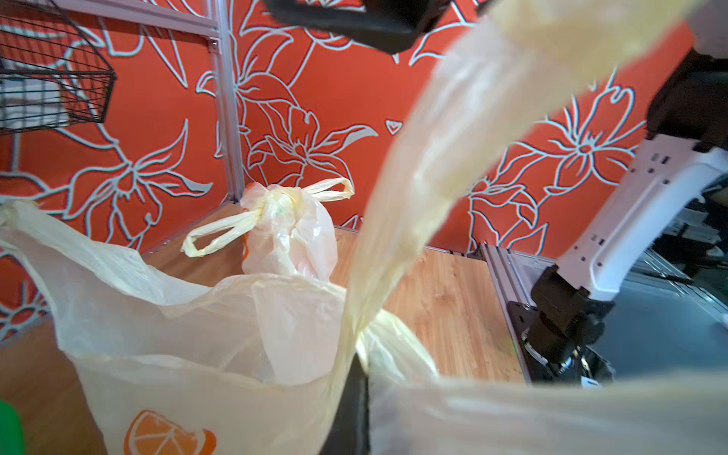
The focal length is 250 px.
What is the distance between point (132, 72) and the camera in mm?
447

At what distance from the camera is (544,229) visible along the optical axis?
662mm

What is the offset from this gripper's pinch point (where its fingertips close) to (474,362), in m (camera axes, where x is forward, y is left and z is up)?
(0.307, -0.167, -0.160)

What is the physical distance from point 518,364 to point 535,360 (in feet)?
0.10

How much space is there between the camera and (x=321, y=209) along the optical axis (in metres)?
0.41

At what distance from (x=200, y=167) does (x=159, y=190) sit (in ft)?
0.38

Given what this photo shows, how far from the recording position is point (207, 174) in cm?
66.4

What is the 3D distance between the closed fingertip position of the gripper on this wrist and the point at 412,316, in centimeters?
39.2

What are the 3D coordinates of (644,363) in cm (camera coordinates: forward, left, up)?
(44.1, -47.7, -23.4)

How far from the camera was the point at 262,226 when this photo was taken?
1.280 feet

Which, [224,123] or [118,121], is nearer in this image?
[118,121]

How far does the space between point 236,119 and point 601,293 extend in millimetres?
825

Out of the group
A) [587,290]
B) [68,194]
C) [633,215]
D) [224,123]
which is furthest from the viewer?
[224,123]

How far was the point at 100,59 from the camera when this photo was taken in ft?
1.29

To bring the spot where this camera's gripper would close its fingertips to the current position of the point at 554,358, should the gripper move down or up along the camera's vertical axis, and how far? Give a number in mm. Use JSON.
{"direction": "down", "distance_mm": 154}

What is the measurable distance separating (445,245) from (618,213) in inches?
17.18

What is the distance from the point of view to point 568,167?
0.59 metres

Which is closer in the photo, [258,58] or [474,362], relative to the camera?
[474,362]

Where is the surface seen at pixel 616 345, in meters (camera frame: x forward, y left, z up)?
(0.466, -0.454, -0.216)

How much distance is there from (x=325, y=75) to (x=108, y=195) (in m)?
0.48

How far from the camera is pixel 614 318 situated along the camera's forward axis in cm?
52.8

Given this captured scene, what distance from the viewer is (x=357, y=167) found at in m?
0.68

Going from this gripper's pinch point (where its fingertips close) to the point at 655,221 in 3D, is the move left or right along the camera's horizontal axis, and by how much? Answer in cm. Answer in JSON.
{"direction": "right", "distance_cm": 33.0}

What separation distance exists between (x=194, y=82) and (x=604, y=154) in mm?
922

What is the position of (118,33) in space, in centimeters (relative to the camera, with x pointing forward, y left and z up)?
(41.3, 40.6, 28.4)

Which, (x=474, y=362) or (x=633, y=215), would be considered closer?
(x=633, y=215)

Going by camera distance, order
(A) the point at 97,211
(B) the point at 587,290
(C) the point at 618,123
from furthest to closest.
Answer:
(C) the point at 618,123 > (A) the point at 97,211 > (B) the point at 587,290
